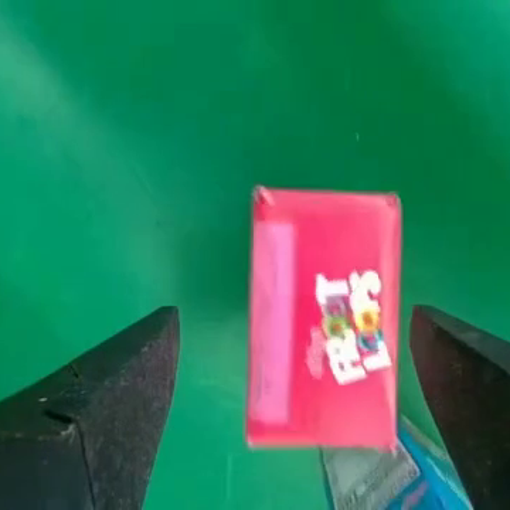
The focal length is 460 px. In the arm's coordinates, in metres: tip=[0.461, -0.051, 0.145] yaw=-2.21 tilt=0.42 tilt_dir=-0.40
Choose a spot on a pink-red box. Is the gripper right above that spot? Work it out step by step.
Pink-red box: at (323, 319)
Spot straight below the gripper: (308, 325)
Offset right in the image ≈ 0.004 m
Offset up in the image ≈ 0.002 m
Image right, in the arm's axes = (cos(yaw), sin(yaw)) = (cos(-2.21), sin(-2.21)) = (-0.597, -0.803)
Image up, in the arm's axes = (-sin(yaw), cos(yaw)) = (0.803, -0.597)
Move = offset right × image right + offset up × image up = 0.004 × (-0.597, -0.803) + 0.002 × (0.803, -0.597) = (-0.001, -0.004) m
New position = tip + move = (0.461, -0.051) + (-0.001, -0.004) = (0.460, -0.055) m
Distance to move = √((-0.001)² + (-0.004)²) = 0.004 m
Lined up (within 0.02 m)? 0.004 < 0.02, so yes
